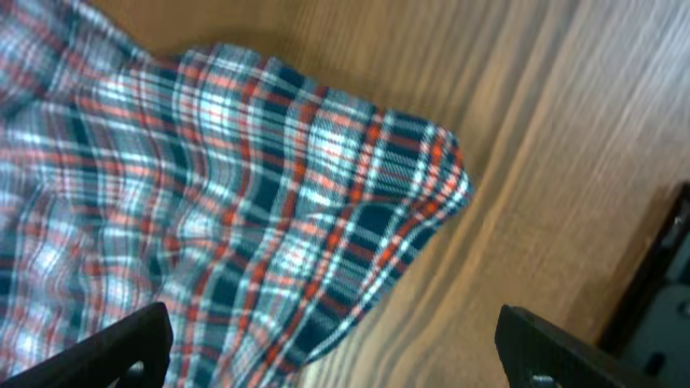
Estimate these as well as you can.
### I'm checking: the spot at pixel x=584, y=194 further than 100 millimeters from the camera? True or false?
true

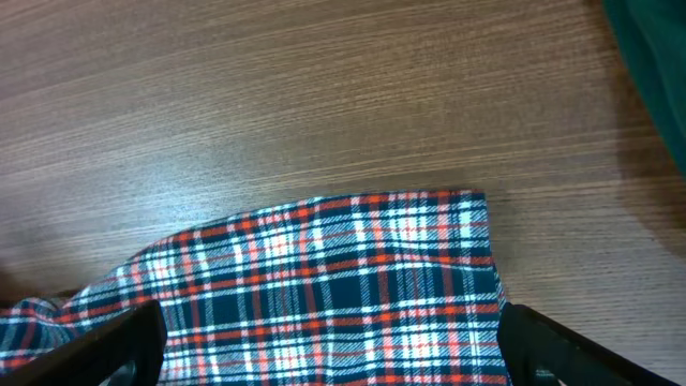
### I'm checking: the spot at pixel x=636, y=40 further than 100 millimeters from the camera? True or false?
true

